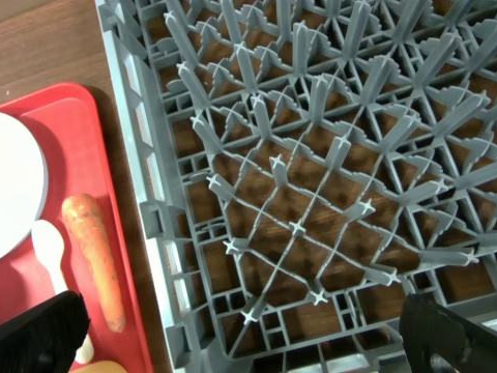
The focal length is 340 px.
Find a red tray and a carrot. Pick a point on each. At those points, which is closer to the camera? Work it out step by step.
Red tray: pixel (56, 110), depth ≈ 40.4 cm
Carrot: pixel (82, 211), depth ≈ 33.9 cm
Compare the depths: 33.9 < 40.4
Closer to the camera: carrot
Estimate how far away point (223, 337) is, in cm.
32.2
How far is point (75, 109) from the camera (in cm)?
40.0
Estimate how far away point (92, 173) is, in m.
0.382
